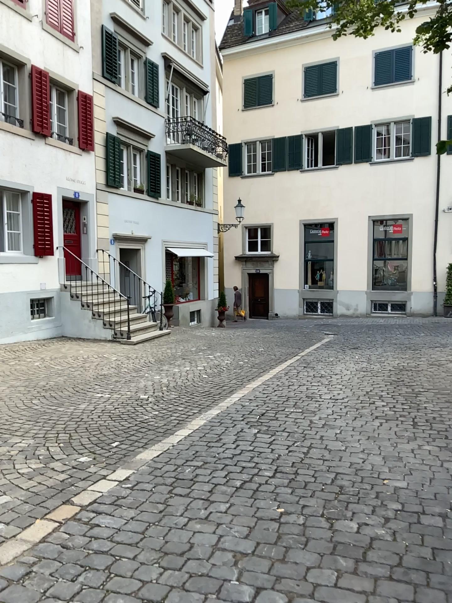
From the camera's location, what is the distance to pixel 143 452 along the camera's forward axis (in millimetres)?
3938

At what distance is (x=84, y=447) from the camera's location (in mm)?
3990

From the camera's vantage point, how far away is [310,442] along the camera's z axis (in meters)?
4.11

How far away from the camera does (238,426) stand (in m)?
4.59

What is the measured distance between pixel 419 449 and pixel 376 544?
1551 mm

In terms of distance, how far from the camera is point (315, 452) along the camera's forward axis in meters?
3.89

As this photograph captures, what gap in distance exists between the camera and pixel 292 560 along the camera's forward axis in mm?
2381

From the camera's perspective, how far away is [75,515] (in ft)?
9.42

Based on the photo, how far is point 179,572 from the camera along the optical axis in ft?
7.50

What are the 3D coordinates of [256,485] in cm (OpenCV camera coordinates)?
(19, 121, 328)

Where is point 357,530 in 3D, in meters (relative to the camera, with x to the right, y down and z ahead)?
(0.70, 1.23, 2.68)

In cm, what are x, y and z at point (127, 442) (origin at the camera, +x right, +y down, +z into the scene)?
(-82, 118, 414)

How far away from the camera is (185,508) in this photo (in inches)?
116

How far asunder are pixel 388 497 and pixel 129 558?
1610 mm
